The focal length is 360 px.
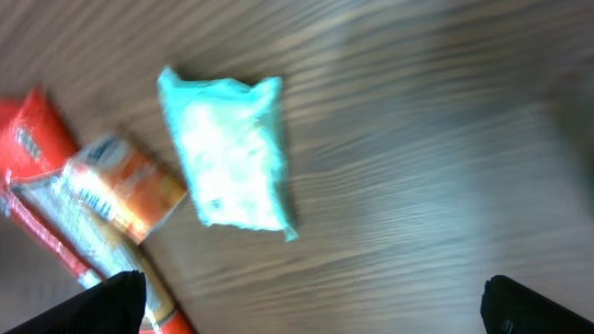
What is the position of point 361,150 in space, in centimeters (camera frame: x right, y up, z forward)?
(4.2, 1.1, 22.9)

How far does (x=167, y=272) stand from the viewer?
14.49 inches

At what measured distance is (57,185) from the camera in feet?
0.992

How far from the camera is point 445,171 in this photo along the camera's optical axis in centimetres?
21.6

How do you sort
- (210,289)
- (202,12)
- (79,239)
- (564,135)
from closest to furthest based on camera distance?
(564,135) → (202,12) → (79,239) → (210,289)

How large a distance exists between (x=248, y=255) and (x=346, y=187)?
12.1cm

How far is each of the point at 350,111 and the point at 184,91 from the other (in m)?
0.103

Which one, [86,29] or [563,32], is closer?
[563,32]

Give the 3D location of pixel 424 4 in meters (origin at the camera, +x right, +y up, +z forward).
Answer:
(0.065, 0.083, 0.176)

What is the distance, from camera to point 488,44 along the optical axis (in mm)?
175

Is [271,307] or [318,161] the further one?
[271,307]

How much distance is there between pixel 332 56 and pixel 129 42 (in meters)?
0.143

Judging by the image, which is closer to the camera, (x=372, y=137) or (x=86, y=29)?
(x=372, y=137)

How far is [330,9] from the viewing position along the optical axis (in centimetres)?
19.3

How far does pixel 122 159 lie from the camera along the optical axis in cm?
26.8

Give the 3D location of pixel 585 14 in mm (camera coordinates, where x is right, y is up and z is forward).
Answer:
(134, 71, 156)

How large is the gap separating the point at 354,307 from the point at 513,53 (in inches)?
9.01

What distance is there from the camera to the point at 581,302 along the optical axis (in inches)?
9.04

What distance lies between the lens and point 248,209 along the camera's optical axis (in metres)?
0.259

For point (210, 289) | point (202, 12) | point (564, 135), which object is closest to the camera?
point (564, 135)

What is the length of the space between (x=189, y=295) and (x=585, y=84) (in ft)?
1.223

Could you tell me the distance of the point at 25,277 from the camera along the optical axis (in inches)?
18.86

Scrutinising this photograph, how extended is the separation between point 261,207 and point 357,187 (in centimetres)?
6.9
